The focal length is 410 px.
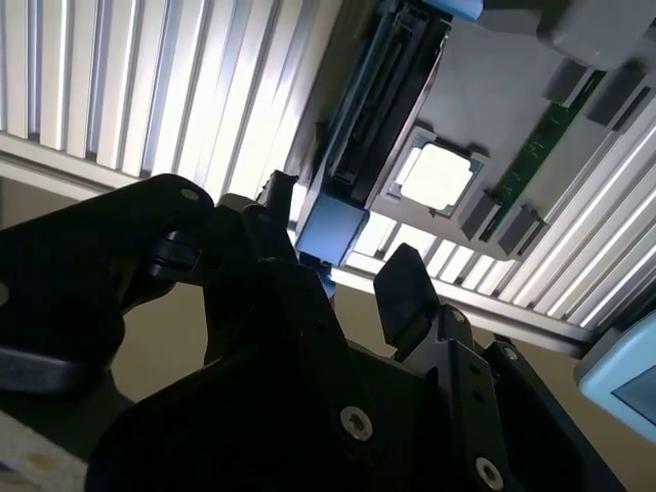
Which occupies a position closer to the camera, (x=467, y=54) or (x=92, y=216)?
(x=92, y=216)

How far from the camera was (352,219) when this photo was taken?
0.156m

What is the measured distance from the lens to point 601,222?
0.331 m

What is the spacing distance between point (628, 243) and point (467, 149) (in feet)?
0.577

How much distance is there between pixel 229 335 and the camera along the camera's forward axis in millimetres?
97

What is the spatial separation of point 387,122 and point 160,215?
84 mm

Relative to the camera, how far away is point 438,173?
294 millimetres

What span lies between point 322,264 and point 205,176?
0.188 metres

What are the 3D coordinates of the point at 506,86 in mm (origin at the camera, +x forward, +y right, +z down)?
(268, 120, -105)

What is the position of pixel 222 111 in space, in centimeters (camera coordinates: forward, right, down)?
(29.1, -7.4, -9.5)

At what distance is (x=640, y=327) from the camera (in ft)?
1.150

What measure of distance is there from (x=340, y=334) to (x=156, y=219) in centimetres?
4.8

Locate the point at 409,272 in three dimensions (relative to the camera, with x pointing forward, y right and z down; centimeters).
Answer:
(14.4, 3.0, 1.0)

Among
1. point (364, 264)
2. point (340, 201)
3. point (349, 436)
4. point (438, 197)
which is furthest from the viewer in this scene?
point (364, 264)

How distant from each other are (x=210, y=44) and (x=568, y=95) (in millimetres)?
233

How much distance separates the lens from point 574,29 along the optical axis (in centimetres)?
13.3

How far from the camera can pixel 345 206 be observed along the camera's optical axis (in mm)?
154

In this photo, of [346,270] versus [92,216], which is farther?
[346,270]

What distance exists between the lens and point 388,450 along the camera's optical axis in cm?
7.1

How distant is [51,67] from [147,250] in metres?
0.268

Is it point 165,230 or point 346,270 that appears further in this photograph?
point 346,270

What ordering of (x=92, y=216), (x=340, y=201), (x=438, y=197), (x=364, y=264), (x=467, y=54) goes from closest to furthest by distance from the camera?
(x=92, y=216) < (x=340, y=201) < (x=467, y=54) < (x=438, y=197) < (x=364, y=264)

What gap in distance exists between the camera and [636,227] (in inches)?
13.05
